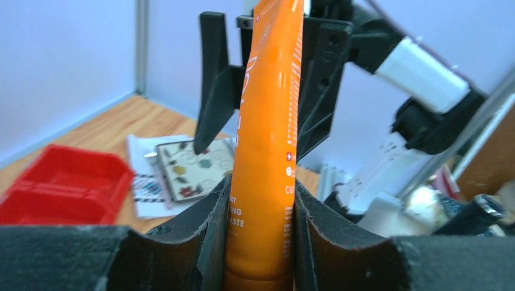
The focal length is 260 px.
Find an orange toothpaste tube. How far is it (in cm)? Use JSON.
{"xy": [260, 227], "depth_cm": 9.2}
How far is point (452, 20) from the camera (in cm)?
61.1
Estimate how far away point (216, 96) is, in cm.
23.6
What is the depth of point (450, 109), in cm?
40.7
